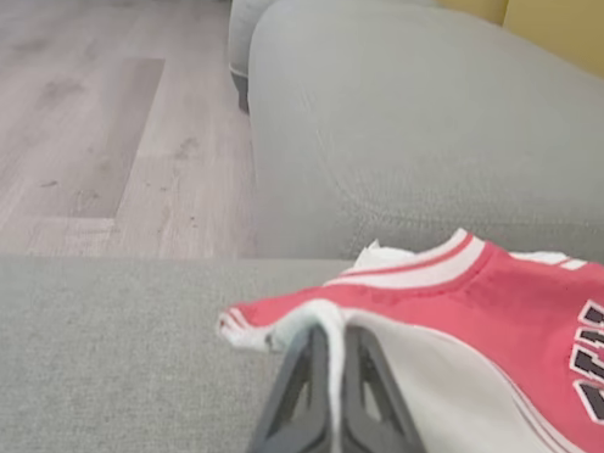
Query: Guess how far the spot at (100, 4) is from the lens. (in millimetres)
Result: Looks like 2981 millimetres.
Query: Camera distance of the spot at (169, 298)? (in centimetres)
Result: 30.9 centimetres, roughly.
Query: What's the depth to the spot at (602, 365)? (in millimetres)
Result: It's 234 millimetres away.
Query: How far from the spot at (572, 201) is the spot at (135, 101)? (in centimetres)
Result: Somewhere around 144.8 centimetres.
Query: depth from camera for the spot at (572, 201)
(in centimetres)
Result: Estimated at 53.4 centimetres.
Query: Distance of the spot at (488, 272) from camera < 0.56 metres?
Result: Yes.
